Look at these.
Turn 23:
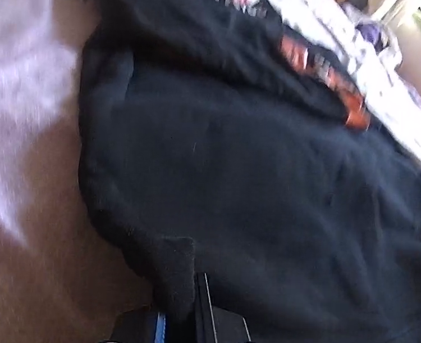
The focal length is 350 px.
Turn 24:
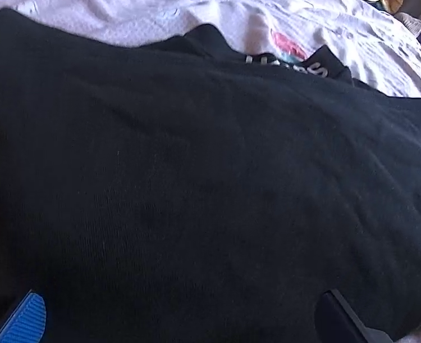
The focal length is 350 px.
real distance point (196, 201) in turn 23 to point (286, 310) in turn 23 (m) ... 0.081
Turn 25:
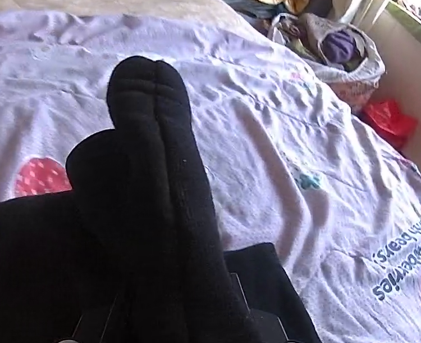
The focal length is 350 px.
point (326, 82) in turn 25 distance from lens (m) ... 1.360
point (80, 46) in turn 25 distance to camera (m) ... 0.430
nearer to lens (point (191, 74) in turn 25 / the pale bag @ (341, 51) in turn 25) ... point (191, 74) in turn 25
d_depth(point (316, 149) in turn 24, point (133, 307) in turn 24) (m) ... 0.081
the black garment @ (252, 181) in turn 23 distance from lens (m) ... 0.222
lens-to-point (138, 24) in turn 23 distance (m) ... 0.244
